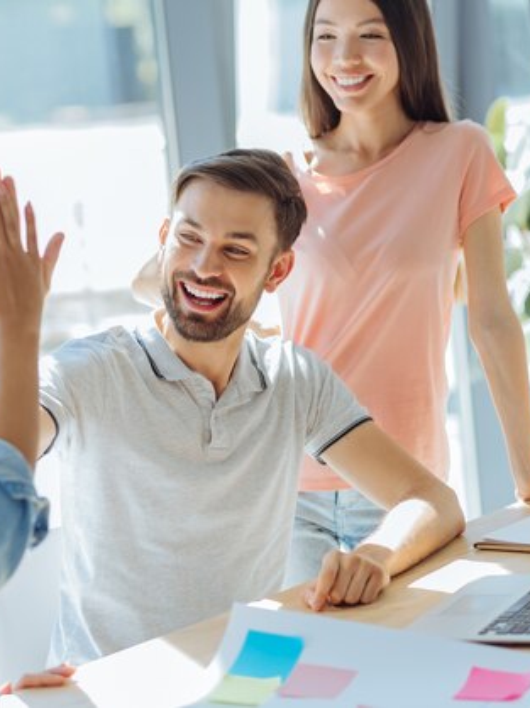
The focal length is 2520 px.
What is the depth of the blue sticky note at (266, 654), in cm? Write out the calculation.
Edges: (228, 673), (303, 639)
Actual size ≈ 9.8 cm
Size in pixels = √((303 − 228)² + (673 − 639)²) = 82 px
Depth = focal length × actual size / size in pixels = 2520 × 9.8 / 82 = 301.2 cm
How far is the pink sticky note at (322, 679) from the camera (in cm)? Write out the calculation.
Edges: (278, 692), (356, 673)
Actual size ≈ 9.3 cm
Size in pixels = √((356 − 278)² + (692 − 673)²) = 80 px
Depth = focal length × actual size / size in pixels = 2520 × 9.3 / 80 = 292.9 cm
